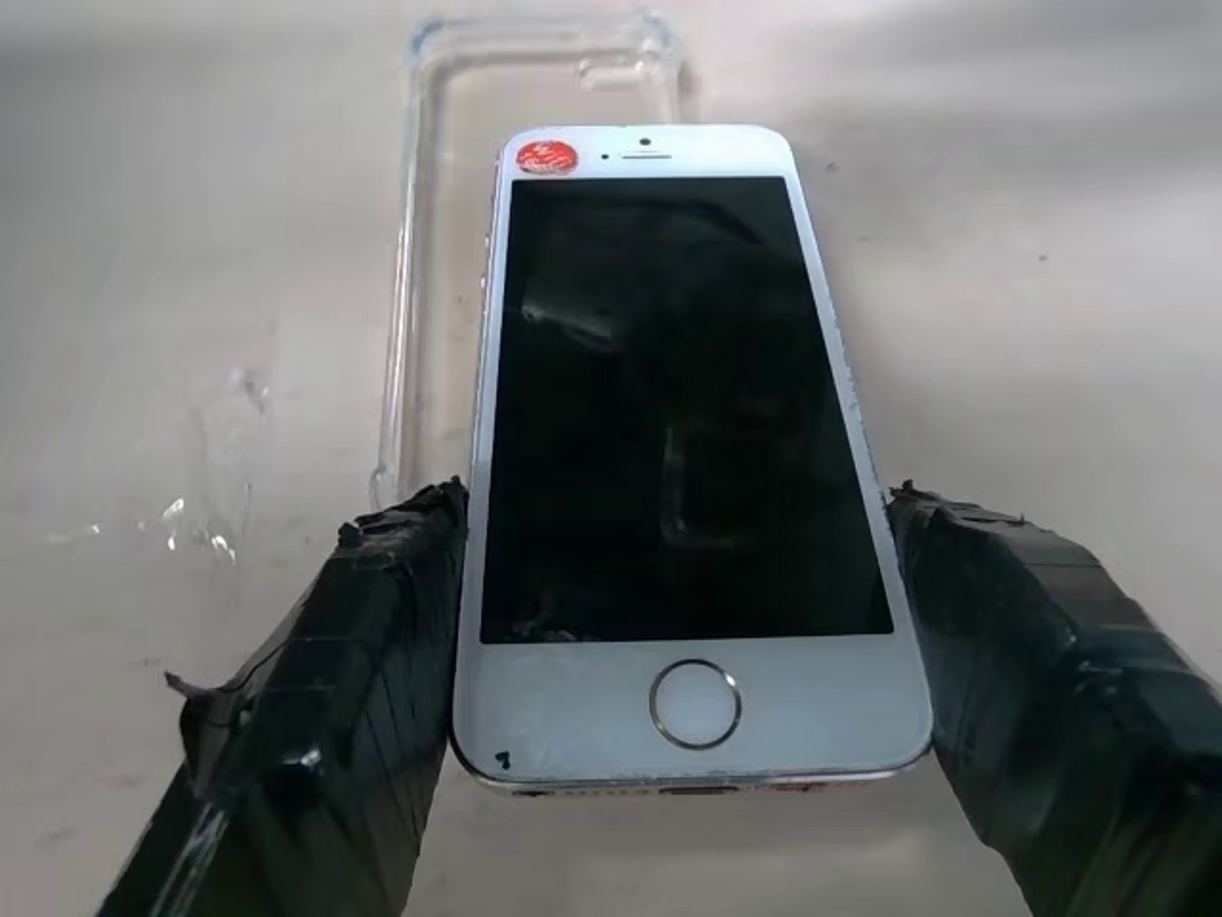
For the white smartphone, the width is five centimetres.
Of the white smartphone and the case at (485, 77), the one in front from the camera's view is the white smartphone.
